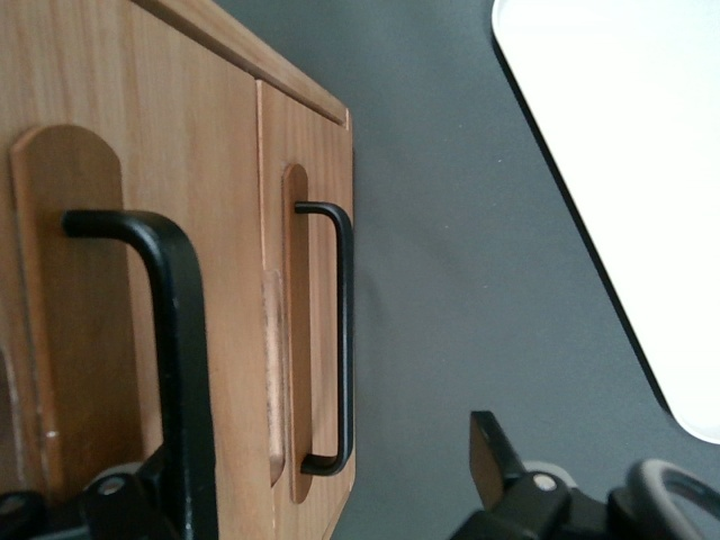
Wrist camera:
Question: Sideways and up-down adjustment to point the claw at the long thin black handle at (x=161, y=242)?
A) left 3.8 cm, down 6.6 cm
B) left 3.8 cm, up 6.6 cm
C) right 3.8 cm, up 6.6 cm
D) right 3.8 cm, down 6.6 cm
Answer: B) left 3.8 cm, up 6.6 cm

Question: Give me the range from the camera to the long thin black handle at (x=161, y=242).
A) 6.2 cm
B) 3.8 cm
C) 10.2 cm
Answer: C) 10.2 cm

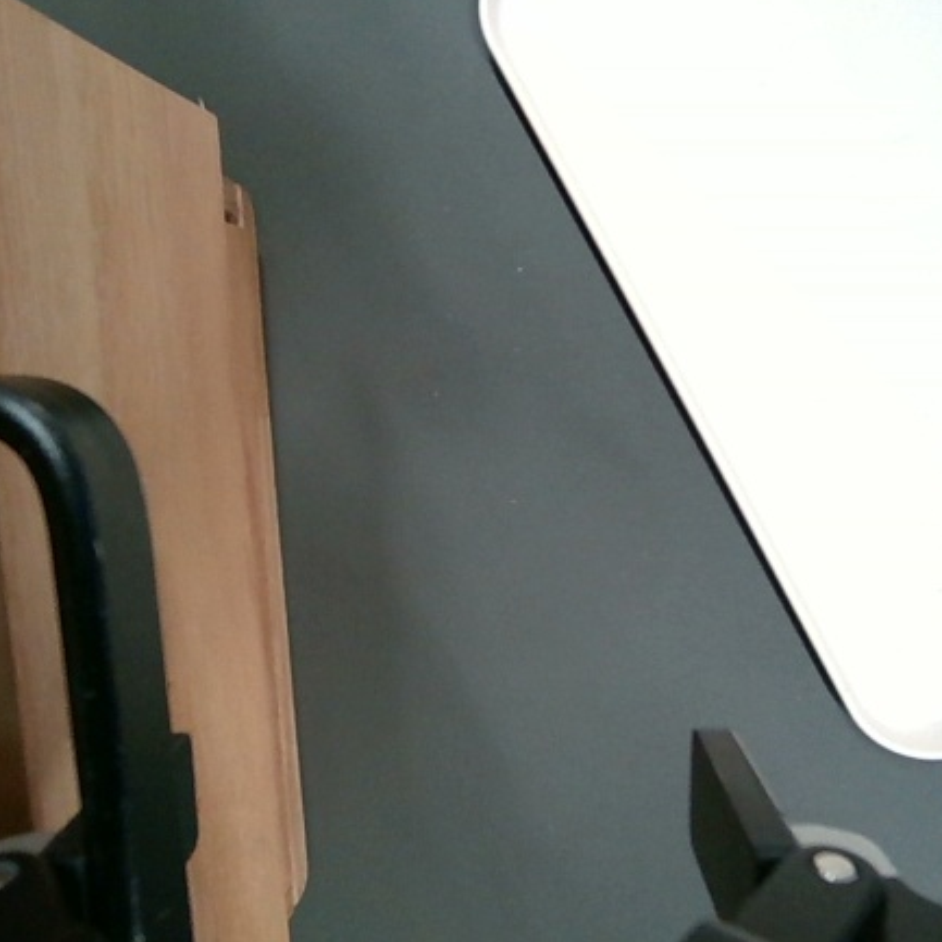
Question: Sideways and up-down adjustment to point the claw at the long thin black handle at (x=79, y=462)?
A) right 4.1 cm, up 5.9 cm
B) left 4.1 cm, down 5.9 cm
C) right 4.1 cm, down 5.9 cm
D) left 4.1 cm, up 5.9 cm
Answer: D) left 4.1 cm, up 5.9 cm

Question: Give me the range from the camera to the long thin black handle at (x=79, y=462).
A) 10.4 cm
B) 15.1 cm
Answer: A) 10.4 cm

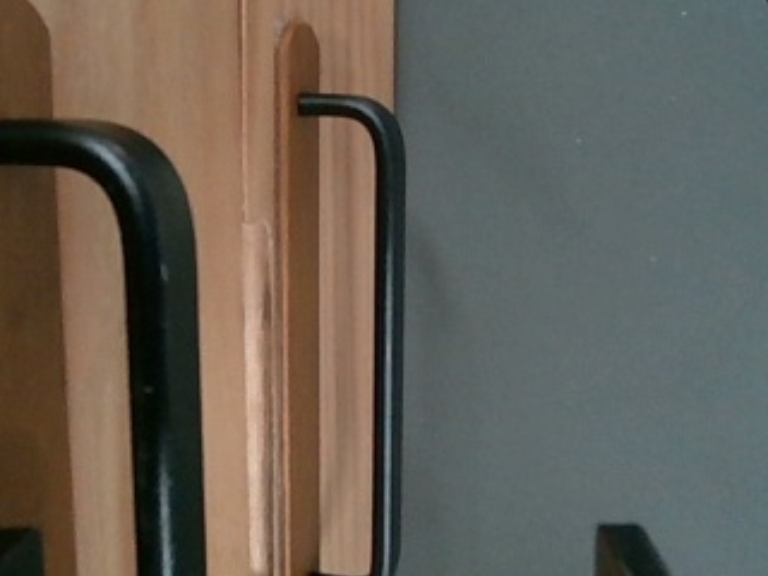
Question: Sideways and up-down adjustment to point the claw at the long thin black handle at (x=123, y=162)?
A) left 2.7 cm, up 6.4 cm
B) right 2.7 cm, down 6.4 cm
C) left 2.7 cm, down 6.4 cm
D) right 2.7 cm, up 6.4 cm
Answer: A) left 2.7 cm, up 6.4 cm

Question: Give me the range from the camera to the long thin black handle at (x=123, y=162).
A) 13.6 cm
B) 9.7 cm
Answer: A) 13.6 cm

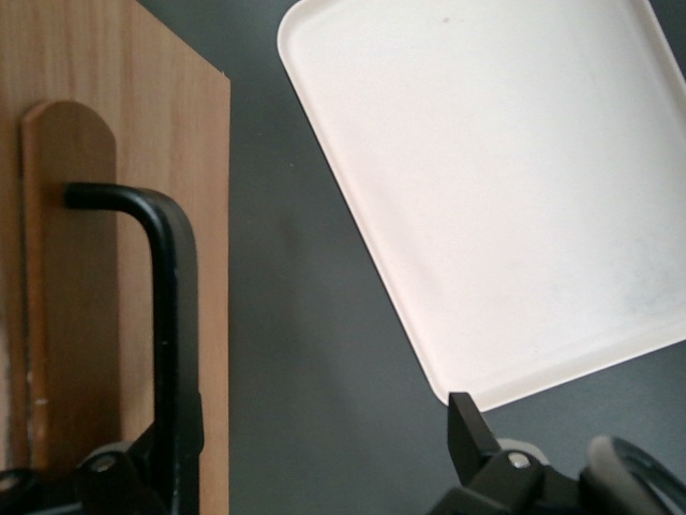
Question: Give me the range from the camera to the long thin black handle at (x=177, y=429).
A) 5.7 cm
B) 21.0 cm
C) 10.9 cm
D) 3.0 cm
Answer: C) 10.9 cm

